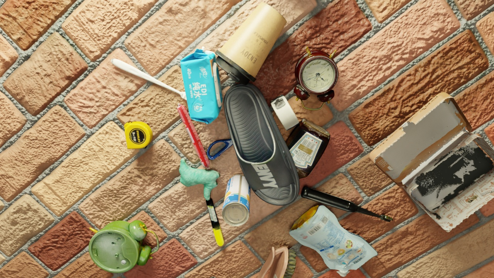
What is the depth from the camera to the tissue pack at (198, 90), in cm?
68.5
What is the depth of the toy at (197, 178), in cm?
78.3
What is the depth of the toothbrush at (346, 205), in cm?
78.7
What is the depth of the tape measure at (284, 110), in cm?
70.8
